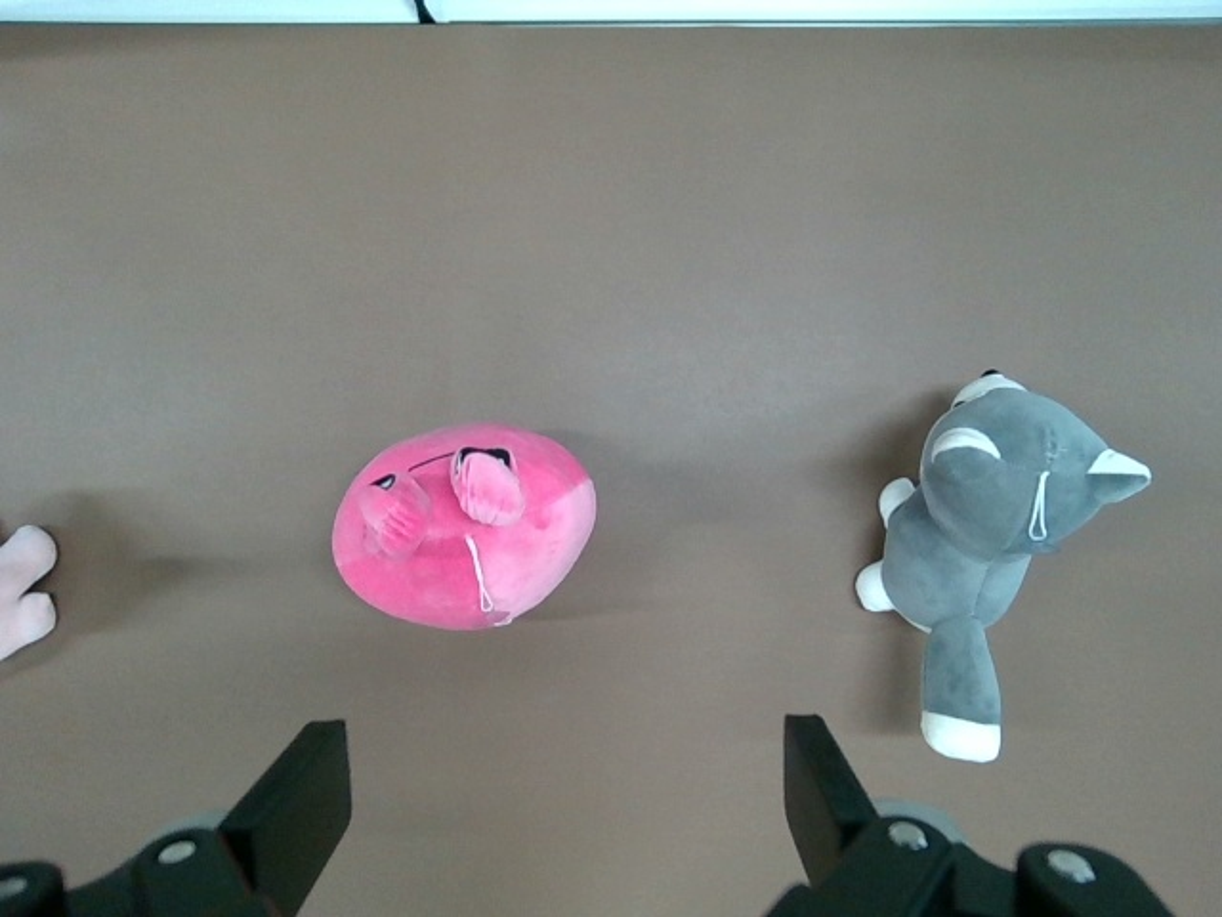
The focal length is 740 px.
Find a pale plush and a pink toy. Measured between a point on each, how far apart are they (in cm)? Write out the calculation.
Pale plush: at (23, 589), depth ≈ 58.6 cm
Pink toy: at (466, 524), depth ≈ 46.0 cm
Offset in the image plane ≈ 38.7 cm
Depth offset = 58.6 - 46.0 = 12.6 cm
Distance = √(offset in the image plane² + depth offset²) = √(38.7² + 12.6²) = 40.7 cm
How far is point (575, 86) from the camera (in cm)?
60.7
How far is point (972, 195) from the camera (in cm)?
61.1
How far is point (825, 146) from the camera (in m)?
0.61
